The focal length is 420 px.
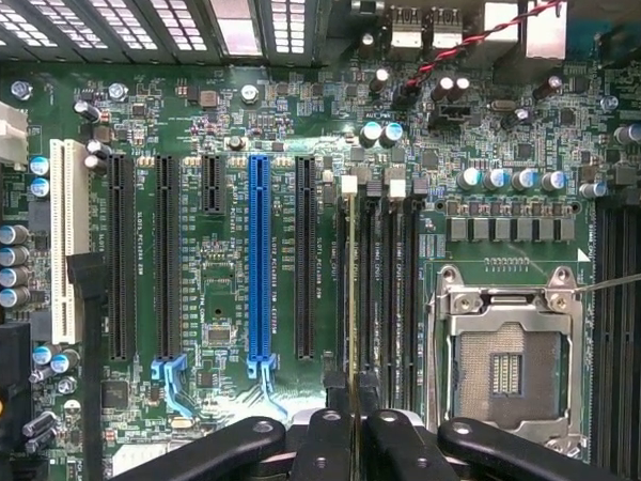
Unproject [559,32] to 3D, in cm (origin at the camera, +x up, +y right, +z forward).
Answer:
(8.5, 9.7, 17.1)

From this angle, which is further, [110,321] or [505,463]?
[110,321]

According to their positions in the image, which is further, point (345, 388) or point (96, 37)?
point (96, 37)

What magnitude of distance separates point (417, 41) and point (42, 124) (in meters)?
0.170

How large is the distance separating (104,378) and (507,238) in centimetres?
19.8

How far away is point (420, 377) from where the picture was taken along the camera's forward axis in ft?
0.642

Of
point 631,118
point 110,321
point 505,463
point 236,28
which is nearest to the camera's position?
point 505,463

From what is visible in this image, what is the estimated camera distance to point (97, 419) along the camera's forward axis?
18.6 centimetres

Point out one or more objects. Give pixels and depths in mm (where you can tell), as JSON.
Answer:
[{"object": "ram", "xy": [352, 299]}, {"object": "open CPU socket", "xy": [504, 363], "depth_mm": 197}]

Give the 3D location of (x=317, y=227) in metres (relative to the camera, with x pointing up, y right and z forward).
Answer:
(0.006, -0.001, 0.195)

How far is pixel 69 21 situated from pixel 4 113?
50 millimetres

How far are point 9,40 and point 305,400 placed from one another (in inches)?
7.74

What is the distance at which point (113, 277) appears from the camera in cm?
18.2

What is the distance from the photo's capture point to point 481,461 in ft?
0.296

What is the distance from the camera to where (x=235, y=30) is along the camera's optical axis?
0.165 metres

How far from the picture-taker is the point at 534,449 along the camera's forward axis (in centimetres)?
8.9

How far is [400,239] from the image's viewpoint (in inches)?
7.69

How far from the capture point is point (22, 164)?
7.37 inches
